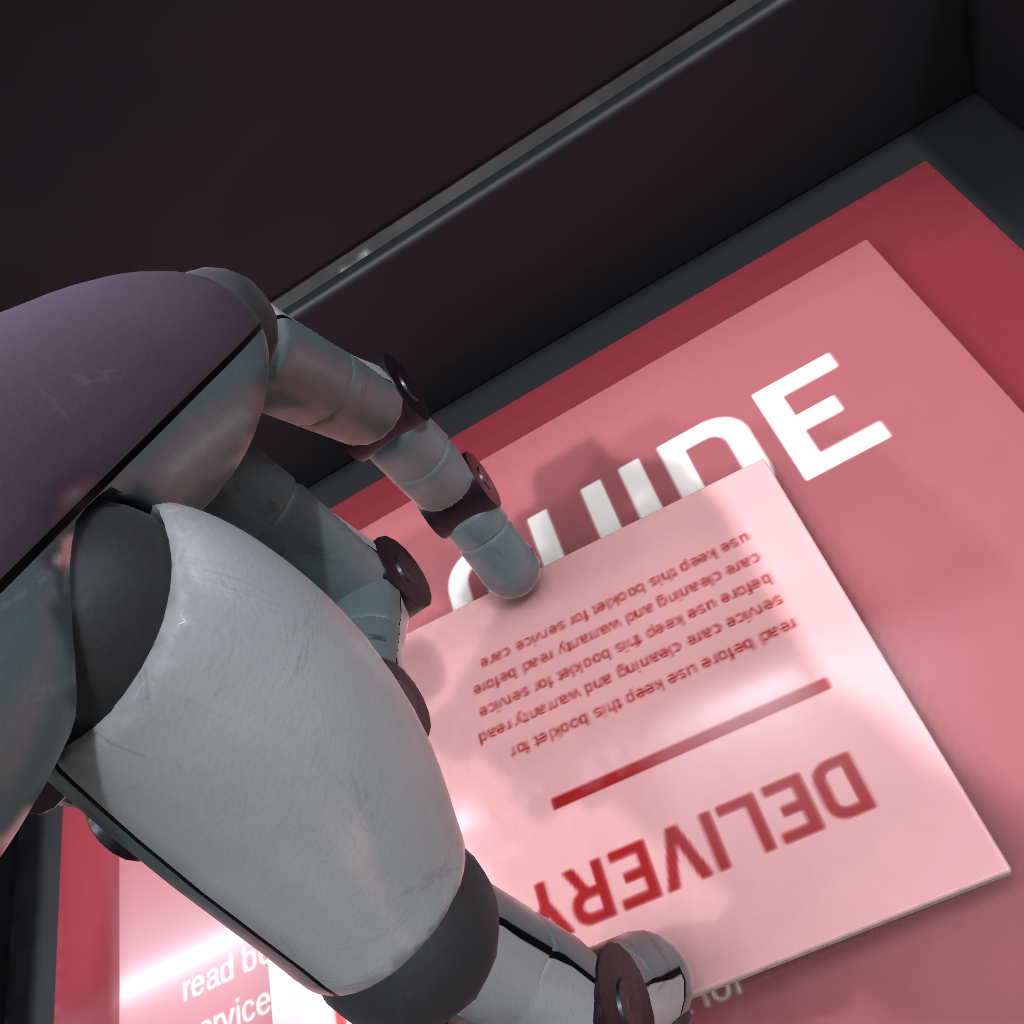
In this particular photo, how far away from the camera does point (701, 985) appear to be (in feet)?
0.524

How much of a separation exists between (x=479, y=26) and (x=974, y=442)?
0.139m

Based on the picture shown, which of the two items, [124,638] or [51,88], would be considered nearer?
[124,638]

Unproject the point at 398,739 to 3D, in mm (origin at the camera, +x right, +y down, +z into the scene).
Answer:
(-11, 23, 94)

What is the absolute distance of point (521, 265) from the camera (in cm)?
25.1

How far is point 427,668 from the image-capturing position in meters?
0.217

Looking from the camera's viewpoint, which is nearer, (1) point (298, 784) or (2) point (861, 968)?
(1) point (298, 784)

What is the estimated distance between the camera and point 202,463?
10.0cm

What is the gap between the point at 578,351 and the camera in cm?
26.9

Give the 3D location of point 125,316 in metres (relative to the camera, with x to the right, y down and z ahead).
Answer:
(-0.041, -0.021, 0.100)

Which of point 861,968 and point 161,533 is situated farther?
point 861,968

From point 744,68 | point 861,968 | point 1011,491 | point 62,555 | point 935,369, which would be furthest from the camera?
point 744,68

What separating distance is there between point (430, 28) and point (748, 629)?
0.480ft

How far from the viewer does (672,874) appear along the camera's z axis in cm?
17.1

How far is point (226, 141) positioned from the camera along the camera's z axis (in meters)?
0.211

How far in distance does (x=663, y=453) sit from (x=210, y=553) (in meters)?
0.157

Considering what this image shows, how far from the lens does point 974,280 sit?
21.5 centimetres

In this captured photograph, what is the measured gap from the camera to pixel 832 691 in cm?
17.6

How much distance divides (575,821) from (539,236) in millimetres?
147

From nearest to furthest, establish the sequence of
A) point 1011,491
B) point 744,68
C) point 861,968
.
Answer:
point 861,968, point 1011,491, point 744,68

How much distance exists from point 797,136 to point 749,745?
0.160 metres

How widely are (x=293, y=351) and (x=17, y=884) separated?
0.702 ft

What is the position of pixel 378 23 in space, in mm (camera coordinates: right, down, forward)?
(-29, -105, 201)
